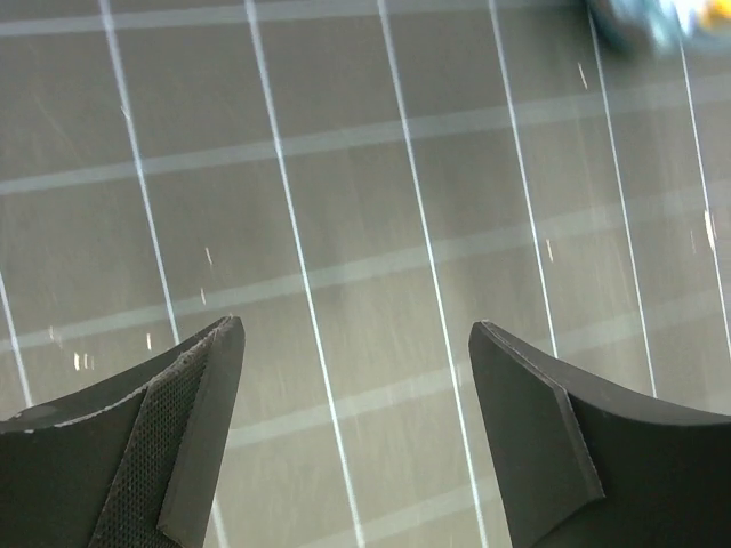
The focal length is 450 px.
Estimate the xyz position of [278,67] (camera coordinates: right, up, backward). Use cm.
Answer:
(-7.1, 16.7, -35.6)

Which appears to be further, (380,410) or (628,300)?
(628,300)

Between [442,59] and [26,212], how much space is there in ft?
1.142

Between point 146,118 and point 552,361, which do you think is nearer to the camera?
point 552,361

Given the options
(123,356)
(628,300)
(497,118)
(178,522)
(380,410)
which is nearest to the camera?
(178,522)

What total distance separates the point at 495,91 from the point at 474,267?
0.526ft

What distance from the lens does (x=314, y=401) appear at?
14.35 inches

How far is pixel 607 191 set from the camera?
1.418 ft

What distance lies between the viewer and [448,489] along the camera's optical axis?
394 millimetres

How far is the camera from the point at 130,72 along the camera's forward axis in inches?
13.01

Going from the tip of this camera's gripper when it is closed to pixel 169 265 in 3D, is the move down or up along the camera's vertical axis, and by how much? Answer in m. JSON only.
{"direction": "up", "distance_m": 0.027}

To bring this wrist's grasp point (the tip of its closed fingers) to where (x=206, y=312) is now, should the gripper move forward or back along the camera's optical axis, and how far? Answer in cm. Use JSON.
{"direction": "forward", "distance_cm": 19.5}

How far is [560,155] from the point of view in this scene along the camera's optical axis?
41.9cm

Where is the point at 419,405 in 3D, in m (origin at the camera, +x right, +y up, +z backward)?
(0.046, -0.112, -0.387)

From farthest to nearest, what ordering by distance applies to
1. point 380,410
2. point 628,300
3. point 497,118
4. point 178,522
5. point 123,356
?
1. point 628,300
2. point 497,118
3. point 380,410
4. point 123,356
5. point 178,522

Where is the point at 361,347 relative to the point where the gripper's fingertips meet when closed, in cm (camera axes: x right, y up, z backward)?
(-0.1, -4.1, -22.5)

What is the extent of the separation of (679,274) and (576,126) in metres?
0.188

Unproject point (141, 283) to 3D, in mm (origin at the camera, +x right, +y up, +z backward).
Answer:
(-168, -5, -333)

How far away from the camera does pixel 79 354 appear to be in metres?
0.323

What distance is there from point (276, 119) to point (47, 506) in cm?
33.7

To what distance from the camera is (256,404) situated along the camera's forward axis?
1.160 ft

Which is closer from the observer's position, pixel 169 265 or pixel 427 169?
pixel 169 265

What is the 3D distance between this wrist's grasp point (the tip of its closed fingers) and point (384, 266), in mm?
231

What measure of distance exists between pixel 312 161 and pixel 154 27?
0.152 metres

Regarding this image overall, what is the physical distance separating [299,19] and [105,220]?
21.9cm

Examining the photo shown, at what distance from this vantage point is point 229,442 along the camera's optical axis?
1.143ft

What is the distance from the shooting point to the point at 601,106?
0.430 metres
